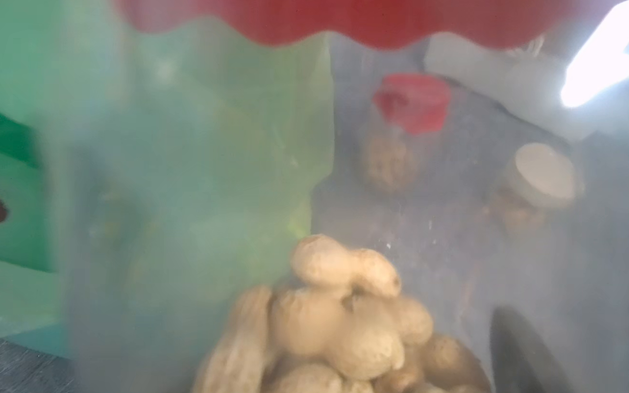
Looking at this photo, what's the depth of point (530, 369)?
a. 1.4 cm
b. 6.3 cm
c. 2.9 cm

b

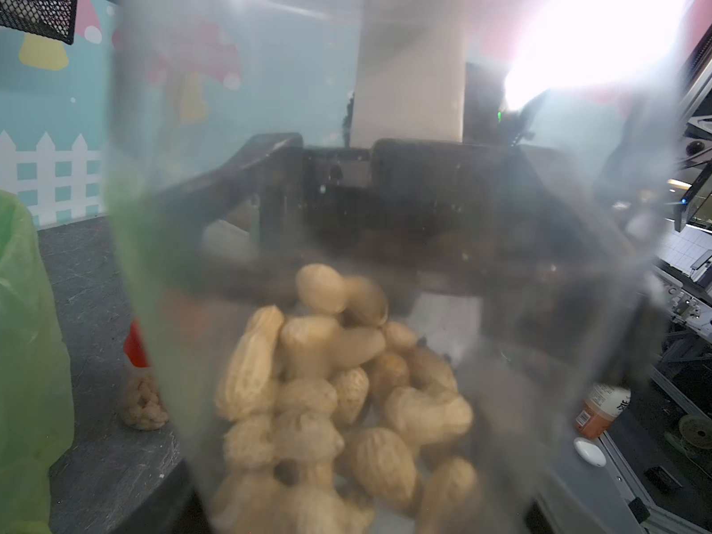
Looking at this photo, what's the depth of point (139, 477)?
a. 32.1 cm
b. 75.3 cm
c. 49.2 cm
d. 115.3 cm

a

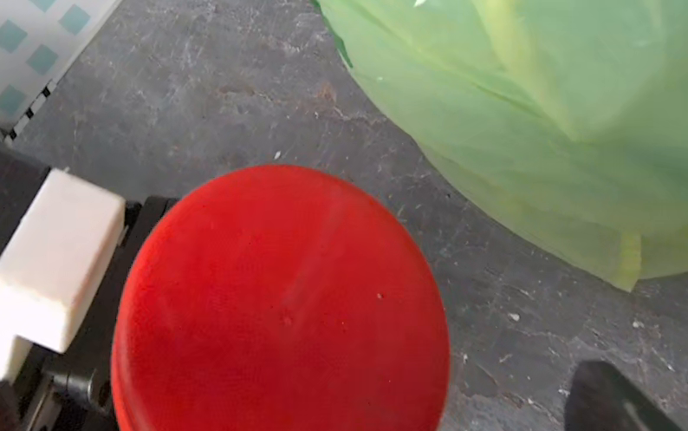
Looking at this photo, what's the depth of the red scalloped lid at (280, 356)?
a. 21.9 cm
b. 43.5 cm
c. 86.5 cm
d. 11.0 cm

d

